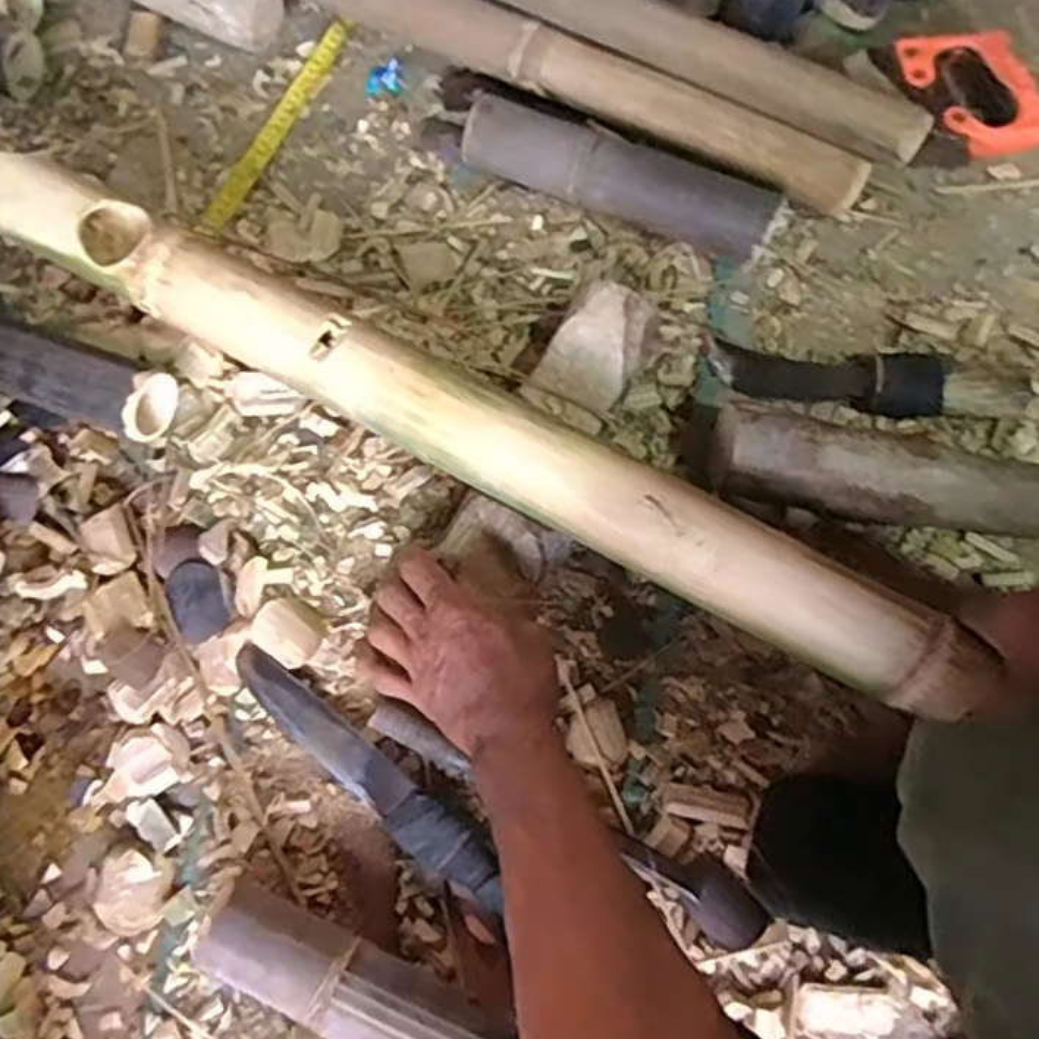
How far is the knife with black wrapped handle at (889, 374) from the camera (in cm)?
68.3
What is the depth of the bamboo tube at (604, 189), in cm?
72.3
